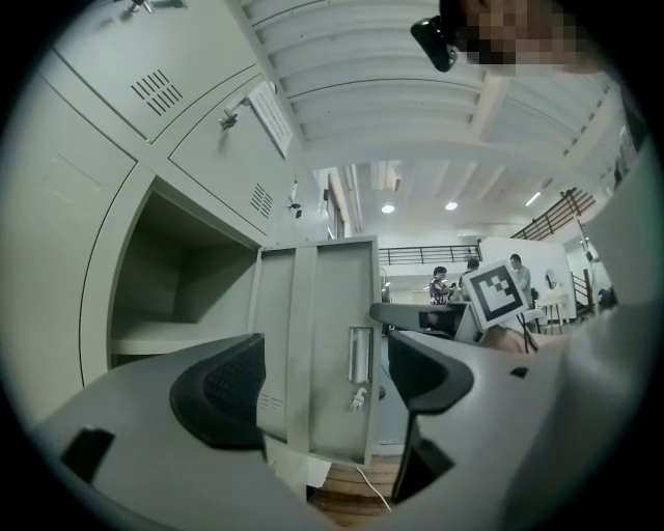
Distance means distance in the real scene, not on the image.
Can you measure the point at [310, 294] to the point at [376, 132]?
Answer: About 1716 millimetres apart.
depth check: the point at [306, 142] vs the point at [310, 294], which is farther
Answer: Probably the point at [306, 142].
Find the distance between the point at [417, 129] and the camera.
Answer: I'd estimate 1134 millimetres.
